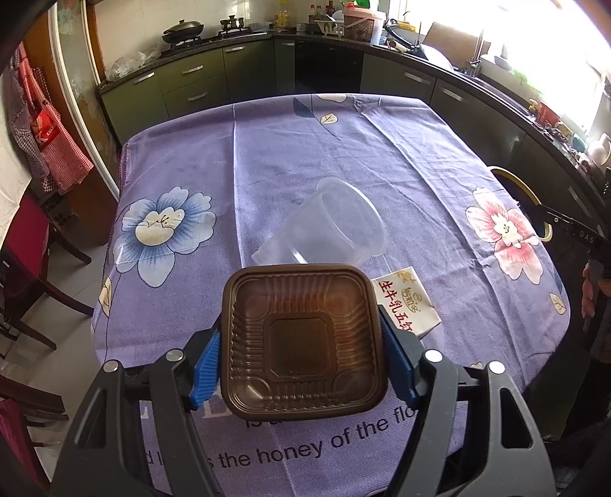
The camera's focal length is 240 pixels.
Q: Compare the depth of the spot at pixel (142, 127) and the spot at pixel (436, 81). Which is farther?
A: the spot at pixel (142, 127)
Q: From the camera, how far is the spot at pixel (228, 143)?
A: 13 inches
Q: Find the distance between the spot at pixel (170, 174) and the camera.
A: 11 inches
Q: Between the spot at pixel (228, 143) and the spot at pixel (142, 127), what's the distance?
A: 59 inches
Q: Compare the depth of the spot at pixel (346, 345) and the spot at pixel (398, 373); which is closer to the camera?
A: the spot at pixel (398, 373)
Q: What's the depth to the spot at pixel (315, 365)?
A: 4 inches
